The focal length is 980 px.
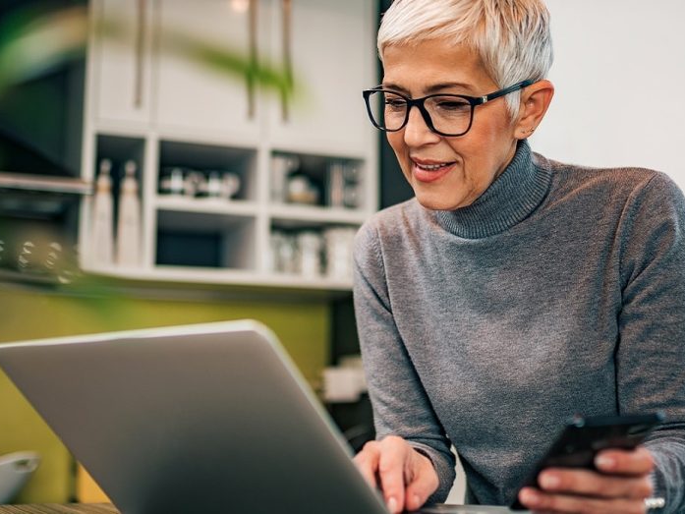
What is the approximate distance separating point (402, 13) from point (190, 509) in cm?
62

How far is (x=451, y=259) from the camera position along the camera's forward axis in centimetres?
129

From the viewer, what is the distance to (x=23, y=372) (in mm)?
802

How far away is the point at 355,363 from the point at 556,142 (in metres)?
1.24

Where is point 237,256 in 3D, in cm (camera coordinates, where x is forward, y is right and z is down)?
(340, -36, 0)

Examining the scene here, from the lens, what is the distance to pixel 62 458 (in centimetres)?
308

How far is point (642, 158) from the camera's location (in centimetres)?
241

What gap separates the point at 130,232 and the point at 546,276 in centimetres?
208

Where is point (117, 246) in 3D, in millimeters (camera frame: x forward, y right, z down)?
(3081, -702, -34)

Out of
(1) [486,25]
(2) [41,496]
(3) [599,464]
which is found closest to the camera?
(3) [599,464]

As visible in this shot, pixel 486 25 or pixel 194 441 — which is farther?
pixel 486 25

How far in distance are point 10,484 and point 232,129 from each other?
4.29ft

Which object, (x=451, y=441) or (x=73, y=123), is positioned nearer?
(x=451, y=441)

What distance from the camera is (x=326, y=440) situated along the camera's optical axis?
24.5 inches

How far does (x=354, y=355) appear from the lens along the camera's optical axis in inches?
132

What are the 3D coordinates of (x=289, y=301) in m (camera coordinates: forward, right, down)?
(3.56, -0.19, 0.16)

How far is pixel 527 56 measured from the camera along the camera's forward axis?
1155 millimetres

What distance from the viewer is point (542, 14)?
1.17 m

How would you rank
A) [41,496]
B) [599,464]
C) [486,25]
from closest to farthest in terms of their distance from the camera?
[599,464] → [486,25] → [41,496]

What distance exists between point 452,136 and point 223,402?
58 cm

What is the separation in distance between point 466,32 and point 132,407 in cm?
61

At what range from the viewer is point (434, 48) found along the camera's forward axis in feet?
3.70

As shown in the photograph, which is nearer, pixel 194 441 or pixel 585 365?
pixel 194 441
